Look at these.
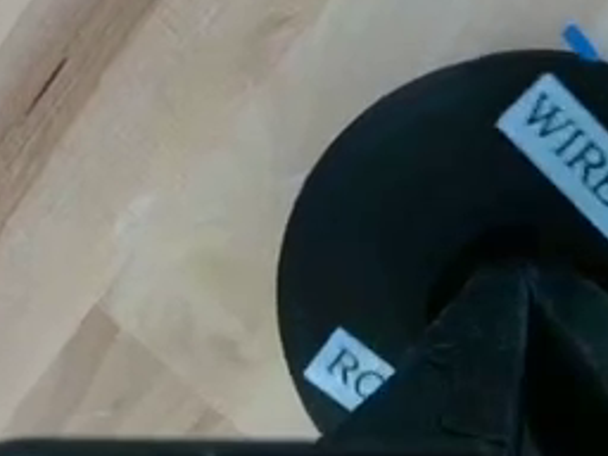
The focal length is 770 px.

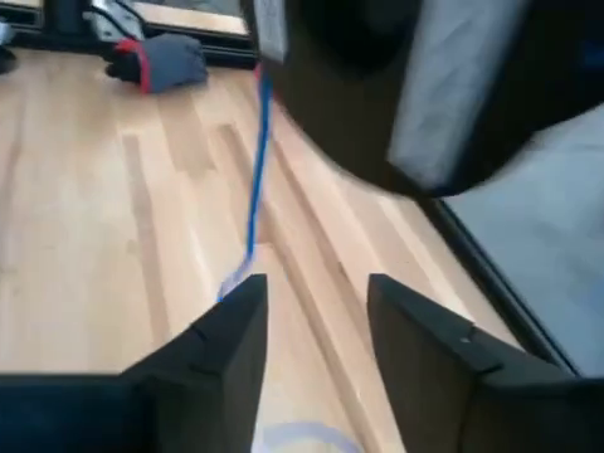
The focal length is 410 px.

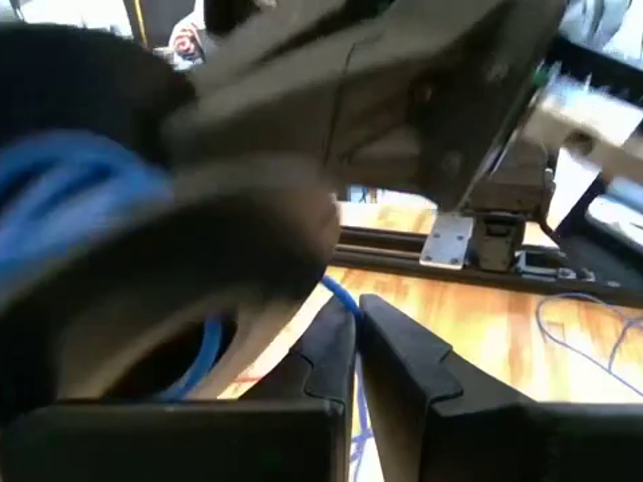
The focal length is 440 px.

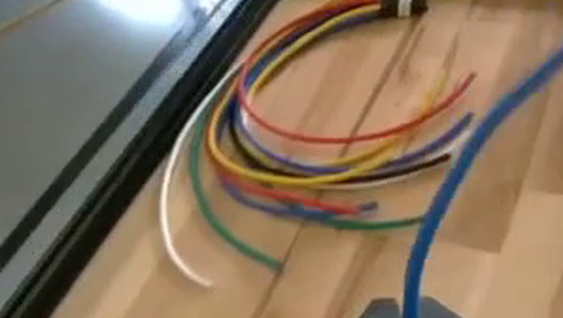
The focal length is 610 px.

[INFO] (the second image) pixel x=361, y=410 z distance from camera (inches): 12
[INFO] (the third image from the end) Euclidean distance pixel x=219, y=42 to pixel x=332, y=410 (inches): 20
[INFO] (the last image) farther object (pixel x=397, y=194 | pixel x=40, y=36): pixel x=40, y=36
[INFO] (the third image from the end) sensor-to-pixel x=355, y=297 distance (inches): 14
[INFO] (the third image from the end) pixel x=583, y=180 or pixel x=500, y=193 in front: pixel x=500, y=193
